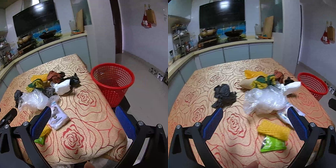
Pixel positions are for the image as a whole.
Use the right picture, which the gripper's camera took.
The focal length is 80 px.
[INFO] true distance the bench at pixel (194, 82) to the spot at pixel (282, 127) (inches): 19
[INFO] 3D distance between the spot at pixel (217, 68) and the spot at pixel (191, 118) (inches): 15
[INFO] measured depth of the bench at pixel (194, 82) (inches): 15
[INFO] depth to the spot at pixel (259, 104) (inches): 7
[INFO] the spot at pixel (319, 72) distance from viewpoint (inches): 61
